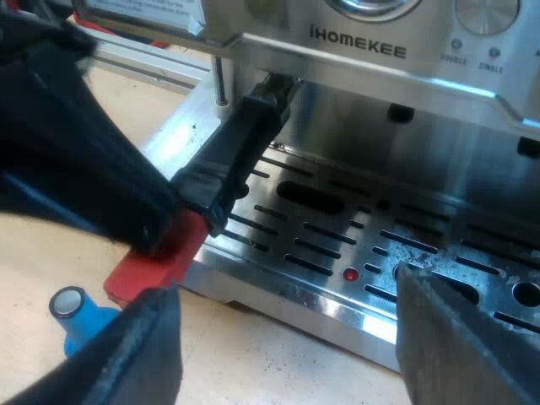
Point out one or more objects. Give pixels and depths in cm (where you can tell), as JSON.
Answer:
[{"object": "drip tray", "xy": [337, 240], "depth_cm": 37.6}, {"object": "blue tamper", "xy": [76, 319]}]

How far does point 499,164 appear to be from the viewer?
1.156 ft

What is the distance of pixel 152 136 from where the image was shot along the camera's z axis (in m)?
0.464

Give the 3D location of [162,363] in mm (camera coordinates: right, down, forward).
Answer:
(-23, 30, 103)

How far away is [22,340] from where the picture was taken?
0.394 m

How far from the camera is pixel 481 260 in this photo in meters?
0.363

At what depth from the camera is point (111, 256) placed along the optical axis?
442mm

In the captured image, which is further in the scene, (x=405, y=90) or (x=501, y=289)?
(x=501, y=289)

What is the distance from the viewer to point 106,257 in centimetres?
44.1

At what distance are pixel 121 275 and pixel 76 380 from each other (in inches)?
5.42

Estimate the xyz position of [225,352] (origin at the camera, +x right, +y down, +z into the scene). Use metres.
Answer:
(-0.038, 0.104, 0.381)

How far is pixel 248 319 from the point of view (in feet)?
1.296

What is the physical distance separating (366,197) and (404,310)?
0.938 feet

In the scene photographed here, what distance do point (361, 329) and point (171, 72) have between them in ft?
1.188

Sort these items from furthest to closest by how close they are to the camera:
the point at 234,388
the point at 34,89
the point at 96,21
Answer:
1. the point at 234,388
2. the point at 96,21
3. the point at 34,89

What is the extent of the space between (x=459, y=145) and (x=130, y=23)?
0.743 ft

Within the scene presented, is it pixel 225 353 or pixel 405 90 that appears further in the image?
pixel 225 353

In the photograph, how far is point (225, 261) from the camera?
371mm
